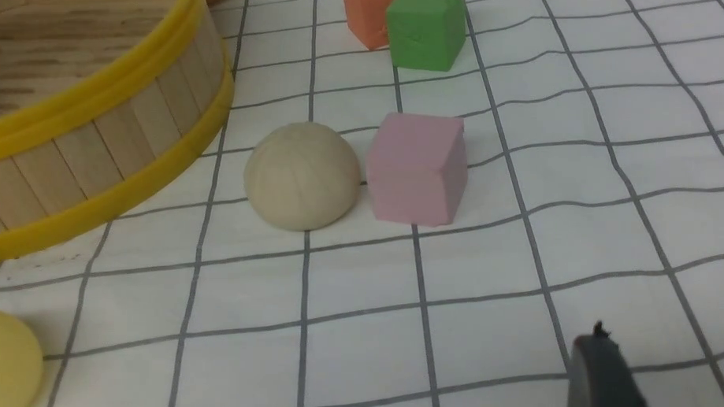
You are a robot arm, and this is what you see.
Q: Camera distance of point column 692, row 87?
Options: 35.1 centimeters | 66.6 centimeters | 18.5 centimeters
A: 35.1 centimeters
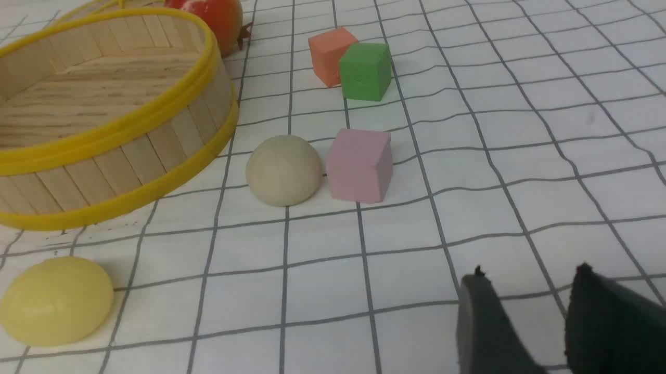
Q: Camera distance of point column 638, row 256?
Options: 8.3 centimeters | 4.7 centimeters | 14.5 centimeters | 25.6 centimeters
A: 25.6 centimeters
